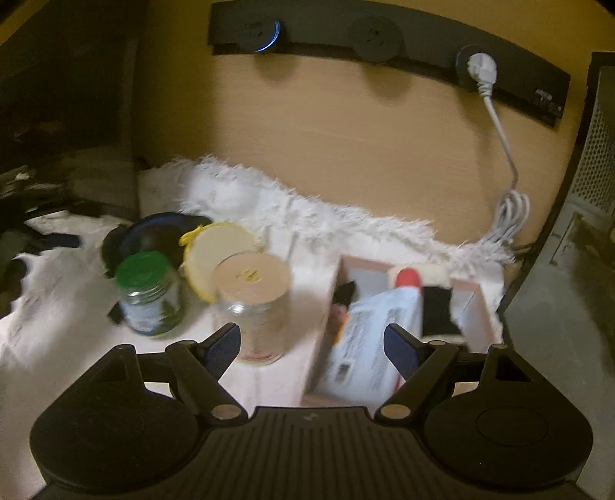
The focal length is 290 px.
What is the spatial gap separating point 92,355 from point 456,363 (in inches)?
14.40

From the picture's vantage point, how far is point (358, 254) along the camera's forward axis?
38.9 cm

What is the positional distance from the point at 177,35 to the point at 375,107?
315mm

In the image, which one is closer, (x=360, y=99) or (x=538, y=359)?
(x=538, y=359)

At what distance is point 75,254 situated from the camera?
1.086 feet

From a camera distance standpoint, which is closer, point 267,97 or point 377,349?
point 377,349

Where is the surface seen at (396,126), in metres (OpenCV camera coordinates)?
(0.106, -0.174, 0.325)

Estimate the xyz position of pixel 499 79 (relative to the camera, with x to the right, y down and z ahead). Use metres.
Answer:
(0.220, -0.217, 0.233)

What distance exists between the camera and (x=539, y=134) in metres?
0.266

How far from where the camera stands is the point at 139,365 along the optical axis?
0.070 metres

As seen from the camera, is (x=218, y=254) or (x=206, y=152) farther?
(x=206, y=152)

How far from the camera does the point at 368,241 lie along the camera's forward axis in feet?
1.281

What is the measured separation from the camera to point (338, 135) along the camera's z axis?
1.145ft

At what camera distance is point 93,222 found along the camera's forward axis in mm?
399

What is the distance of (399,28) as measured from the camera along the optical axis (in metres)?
0.233

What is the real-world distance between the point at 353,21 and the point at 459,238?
0.328 m

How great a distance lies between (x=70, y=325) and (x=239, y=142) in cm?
35.5

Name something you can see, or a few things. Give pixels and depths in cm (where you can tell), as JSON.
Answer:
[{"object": "dark cabinet", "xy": [577, 269]}, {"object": "white cable", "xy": [496, 122]}, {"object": "power strip", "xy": [384, 42], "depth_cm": 24.1}, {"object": "pink box", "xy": [477, 308], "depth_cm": 31.7}, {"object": "green-lidded jar", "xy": [148, 296], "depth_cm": 25.5}, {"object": "tan-lidded jar", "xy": [252, 304], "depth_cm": 23.1}]
